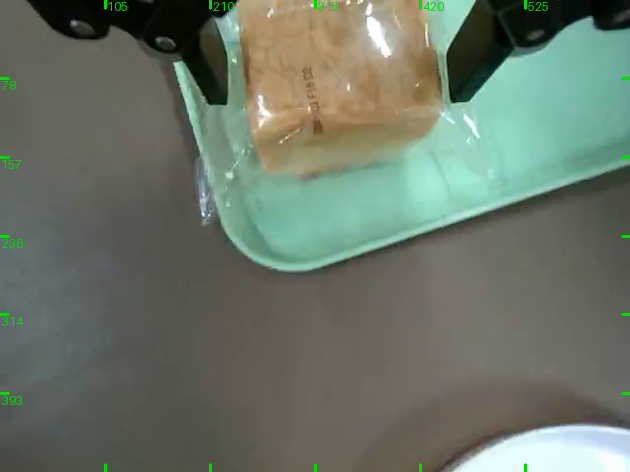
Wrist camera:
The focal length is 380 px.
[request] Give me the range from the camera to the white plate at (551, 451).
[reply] 16.1 centimetres
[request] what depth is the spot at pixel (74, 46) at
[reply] 18.6 centimetres
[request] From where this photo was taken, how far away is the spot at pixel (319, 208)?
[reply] 17.5 centimetres
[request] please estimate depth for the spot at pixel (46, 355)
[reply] 17.1 centimetres
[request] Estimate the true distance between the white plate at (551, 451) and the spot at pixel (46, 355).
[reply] 22.5 centimetres
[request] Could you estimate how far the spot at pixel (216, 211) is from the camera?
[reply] 17.9 centimetres
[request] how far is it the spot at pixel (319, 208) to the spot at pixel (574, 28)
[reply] 15.7 centimetres
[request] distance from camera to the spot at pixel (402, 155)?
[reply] 18.0 centimetres
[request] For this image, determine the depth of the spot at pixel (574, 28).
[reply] 18.8 centimetres
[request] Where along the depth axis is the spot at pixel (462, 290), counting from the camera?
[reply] 17.5 centimetres
